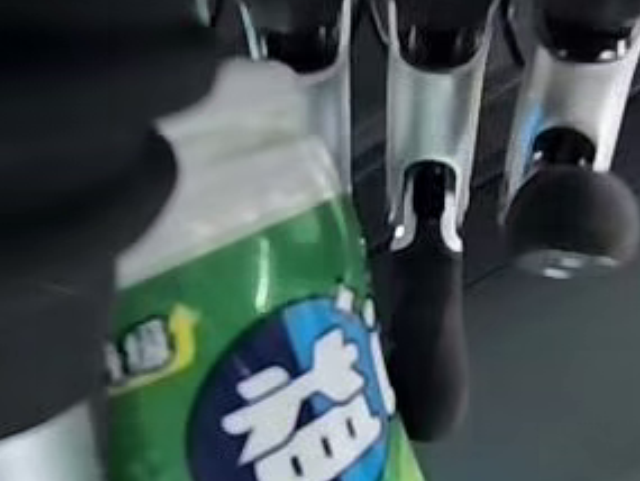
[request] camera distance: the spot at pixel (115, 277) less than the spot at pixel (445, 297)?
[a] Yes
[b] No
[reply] a
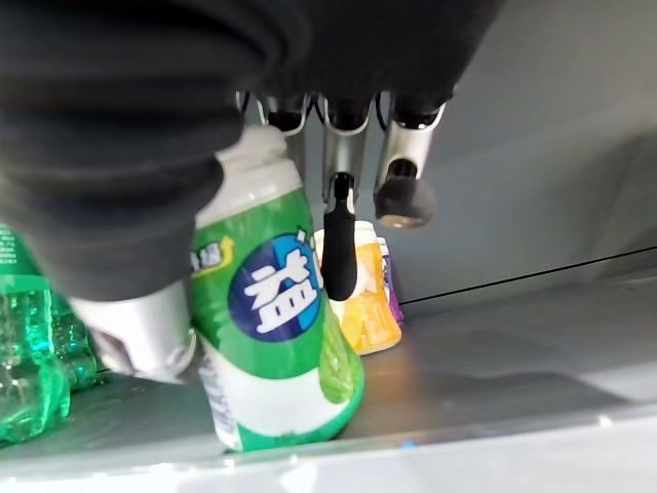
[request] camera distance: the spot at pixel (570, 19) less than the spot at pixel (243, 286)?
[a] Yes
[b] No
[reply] b
